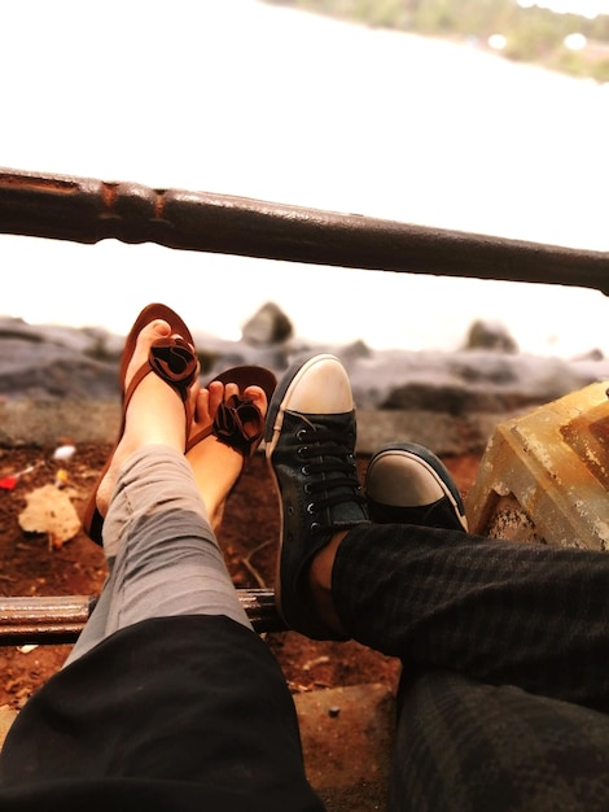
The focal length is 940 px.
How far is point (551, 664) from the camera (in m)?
0.633
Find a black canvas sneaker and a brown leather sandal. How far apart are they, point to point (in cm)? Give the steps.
Black canvas sneaker: pixel (311, 476), depth ≈ 86.6 cm
Brown leather sandal: pixel (163, 366), depth ≈ 95.3 cm
Offset across the image ≈ 18.2 cm
Depth offset = 95.3 - 86.6 = 8.7 cm
Straight-line distance = √(offset across the image² + depth offset²) = √(18.2² + 8.7²) = 20.2 cm
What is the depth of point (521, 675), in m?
0.639
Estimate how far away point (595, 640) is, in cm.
62.7
